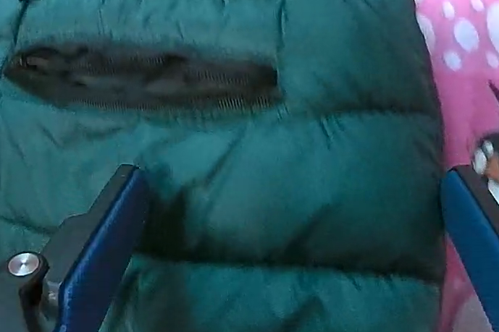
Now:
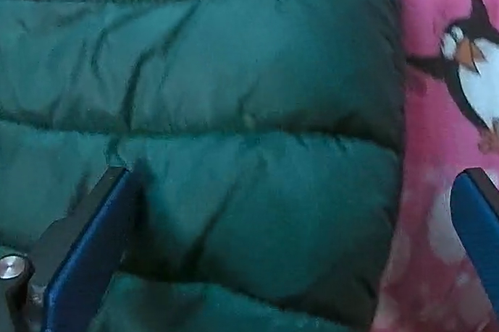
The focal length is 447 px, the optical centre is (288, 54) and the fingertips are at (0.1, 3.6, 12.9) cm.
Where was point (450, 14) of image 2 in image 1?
[482, 130]
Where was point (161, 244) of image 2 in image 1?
out of view
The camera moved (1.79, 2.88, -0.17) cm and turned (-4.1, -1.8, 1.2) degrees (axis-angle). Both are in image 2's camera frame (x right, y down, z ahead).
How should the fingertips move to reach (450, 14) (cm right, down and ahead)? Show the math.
Same point in image 1: (482, 130)
Lens distortion: too large to triangulate
Estimated depth ~ 14.9 cm
Right of the camera ~ 5.7 cm
Down from the camera ~ -1.4 cm
From the fingertips = (right, down, depth) - fingertips = (5.7, -1.4, 14.9) - (0.1, 3.6, 12.9) = (5.6, -5.0, 2.0) cm
Between the fingers? no
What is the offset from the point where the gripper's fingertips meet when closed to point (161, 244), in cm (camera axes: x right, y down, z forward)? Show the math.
Same point in image 1: out of view, so can't triangulate
Estimated depth ~ 10.7 cm
Right of the camera ~ -3.4 cm
Down from the camera ~ 5.0 cm
From the fingertips = (right, down, depth) - fingertips = (-3.4, 5.0, 10.7) - (0.1, 3.6, 12.9) = (-3.5, 1.4, -2.2) cm
Between the fingers? maybe
